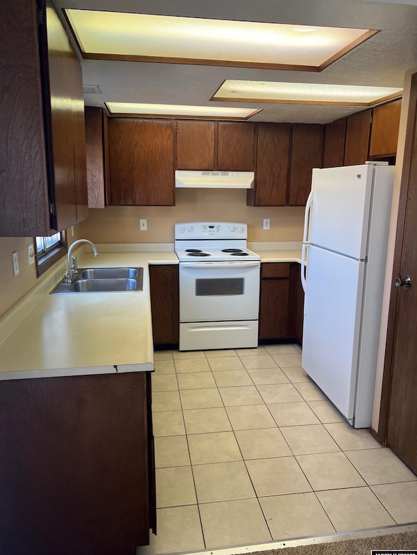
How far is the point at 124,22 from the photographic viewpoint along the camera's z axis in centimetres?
181

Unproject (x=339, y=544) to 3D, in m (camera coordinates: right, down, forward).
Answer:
(0.57, 1.16, 1.79)

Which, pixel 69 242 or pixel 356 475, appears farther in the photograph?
pixel 69 242

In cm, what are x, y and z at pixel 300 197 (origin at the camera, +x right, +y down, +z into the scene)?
(92, -80, 412)

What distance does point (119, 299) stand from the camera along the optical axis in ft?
7.96

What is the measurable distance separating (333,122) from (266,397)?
255cm

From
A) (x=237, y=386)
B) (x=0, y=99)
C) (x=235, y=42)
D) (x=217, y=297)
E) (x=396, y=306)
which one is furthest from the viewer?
(x=217, y=297)

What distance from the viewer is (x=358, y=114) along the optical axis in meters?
3.37

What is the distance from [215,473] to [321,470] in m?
0.59

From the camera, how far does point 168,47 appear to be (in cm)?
205

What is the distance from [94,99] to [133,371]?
7.30 ft

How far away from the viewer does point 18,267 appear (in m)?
2.11

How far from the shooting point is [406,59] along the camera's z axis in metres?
2.03

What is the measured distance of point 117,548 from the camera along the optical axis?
64.1 inches

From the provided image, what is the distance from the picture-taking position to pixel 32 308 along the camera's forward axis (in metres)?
2.21

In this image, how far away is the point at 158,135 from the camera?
149 inches

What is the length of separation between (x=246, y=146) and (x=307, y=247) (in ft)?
4.30

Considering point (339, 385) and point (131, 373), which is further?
point (339, 385)

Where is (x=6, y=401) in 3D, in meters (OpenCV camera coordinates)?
(-0.72, 0.44, 1.47)

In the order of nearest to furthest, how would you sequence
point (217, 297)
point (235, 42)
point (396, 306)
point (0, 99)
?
point (0, 99)
point (235, 42)
point (396, 306)
point (217, 297)

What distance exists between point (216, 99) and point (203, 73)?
0.77m

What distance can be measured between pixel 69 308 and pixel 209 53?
4.98 feet

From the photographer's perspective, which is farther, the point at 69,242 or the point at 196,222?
the point at 196,222
